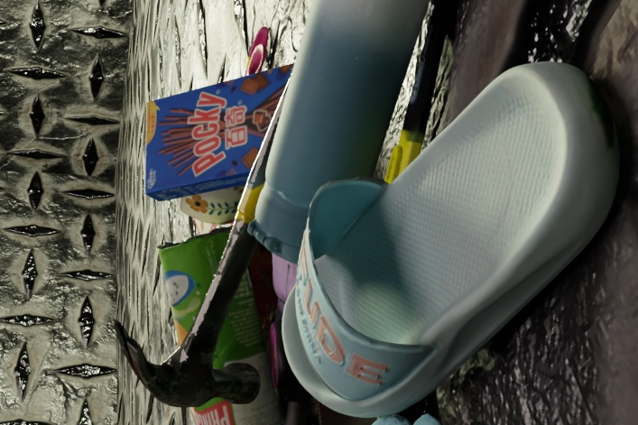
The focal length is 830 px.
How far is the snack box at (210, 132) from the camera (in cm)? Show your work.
Opposite edges: (145, 192), (292, 65)
Actual size ≈ 15.8 cm
Size in pixels = √((292 − 145)² + (192 − 65)²) = 194 px
Depth = focal length × actual size / size in pixels = 830 × 15.8 / 194 = 67.6 cm
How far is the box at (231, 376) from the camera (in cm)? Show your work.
Opposite edges: (238, 221), (242, 404)
Actual size ≈ 16.6 cm
Size in pixels = √((242 − 238)² + (404 − 221)²) = 183 px
Depth = focal length × actual size / size in pixels = 830 × 16.6 / 183 = 75.3 cm
